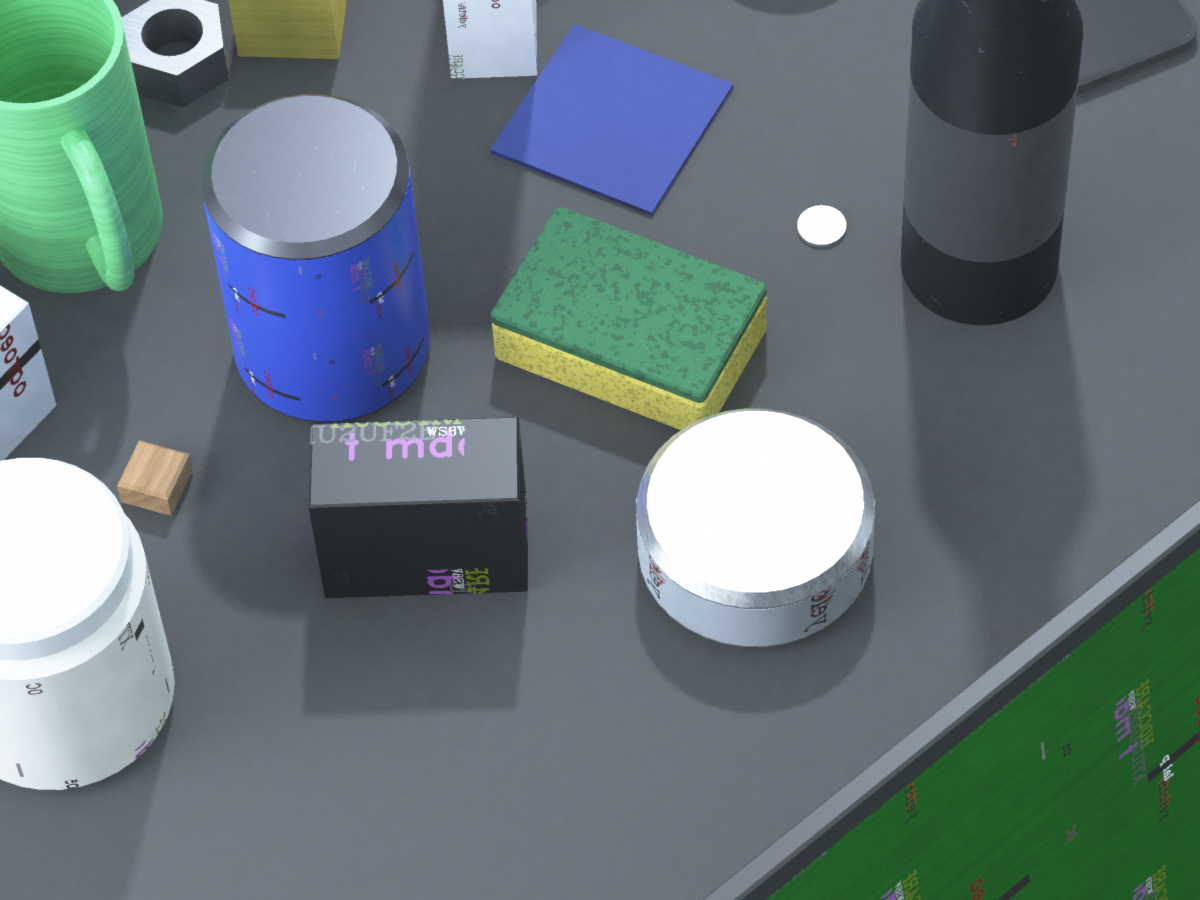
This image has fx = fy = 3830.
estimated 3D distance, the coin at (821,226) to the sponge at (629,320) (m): 0.10
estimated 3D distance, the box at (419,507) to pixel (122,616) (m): 0.12
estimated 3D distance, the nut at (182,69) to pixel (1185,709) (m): 0.53
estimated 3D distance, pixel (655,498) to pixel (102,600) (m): 0.21
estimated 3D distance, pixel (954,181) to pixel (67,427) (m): 0.34
